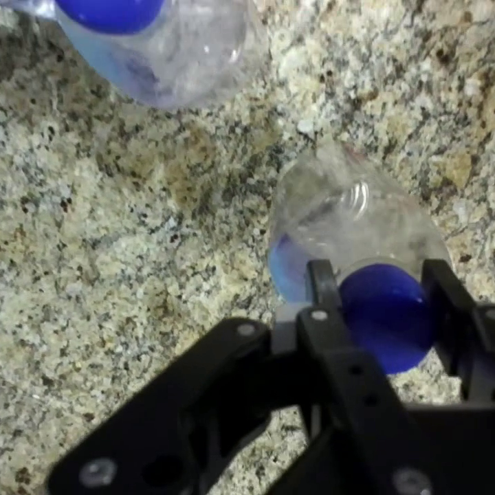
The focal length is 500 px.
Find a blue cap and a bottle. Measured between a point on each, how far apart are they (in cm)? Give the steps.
Blue cap: pixel (386, 308), depth ≈ 14.3 cm
Bottle: pixel (179, 50), depth ≈ 17.6 cm
Offset across the image ≈ 10.9 cm
Depth offset = 17.6 − 14.3 = 3.3 cm
Distance = √(offset across the image² + depth offset²) = √(10.9² + 3.3²) = 11.4 cm
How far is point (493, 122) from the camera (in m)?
0.320
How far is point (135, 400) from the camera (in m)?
0.095
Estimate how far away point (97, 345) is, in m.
0.369
